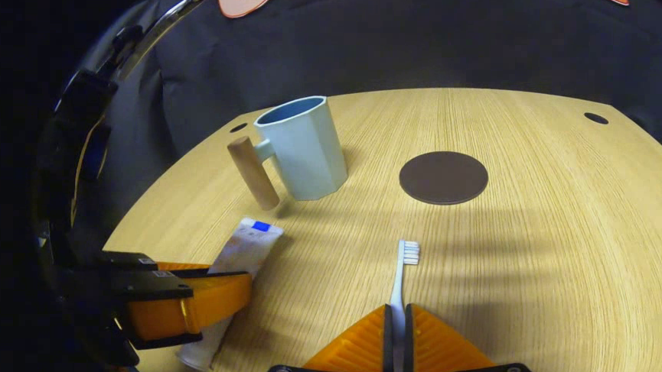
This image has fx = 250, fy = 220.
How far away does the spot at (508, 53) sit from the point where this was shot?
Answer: I'd say 32.8 cm.
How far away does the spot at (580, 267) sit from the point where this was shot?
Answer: I'd say 9.4 cm.
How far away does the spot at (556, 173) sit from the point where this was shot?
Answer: I'd say 17.2 cm.
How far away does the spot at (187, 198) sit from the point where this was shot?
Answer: I'd say 36.0 cm.
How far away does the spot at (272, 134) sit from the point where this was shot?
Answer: I'd say 19.9 cm.
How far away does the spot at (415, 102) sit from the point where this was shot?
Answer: I'd say 40.9 cm.
